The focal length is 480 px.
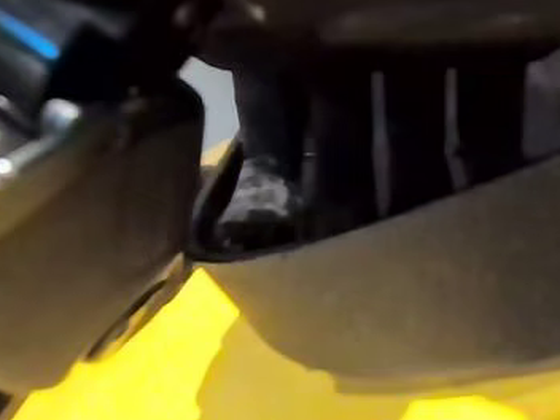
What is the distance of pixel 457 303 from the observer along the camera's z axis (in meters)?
0.064

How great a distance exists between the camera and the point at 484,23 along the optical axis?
2.19 inches

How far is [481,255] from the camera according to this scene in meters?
0.061

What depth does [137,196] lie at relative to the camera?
6.7cm

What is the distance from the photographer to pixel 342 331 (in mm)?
72

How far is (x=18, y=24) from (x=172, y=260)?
0.042 m

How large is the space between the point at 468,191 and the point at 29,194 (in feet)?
0.167

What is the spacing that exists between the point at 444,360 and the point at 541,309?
15 mm

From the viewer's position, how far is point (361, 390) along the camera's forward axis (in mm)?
81

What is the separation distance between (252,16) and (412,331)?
1.87 inches

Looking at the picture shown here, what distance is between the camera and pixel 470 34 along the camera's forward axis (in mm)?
58

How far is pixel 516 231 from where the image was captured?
0.195ft

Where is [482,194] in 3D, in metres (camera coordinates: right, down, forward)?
(0.026, -0.002, 0.059)

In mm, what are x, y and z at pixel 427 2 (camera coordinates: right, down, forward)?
(17, -24, 53)

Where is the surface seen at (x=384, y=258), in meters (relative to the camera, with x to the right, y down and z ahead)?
(0.014, 0.007, 0.064)

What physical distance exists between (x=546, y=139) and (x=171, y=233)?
6.0 cm

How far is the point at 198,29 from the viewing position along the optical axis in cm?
6.1
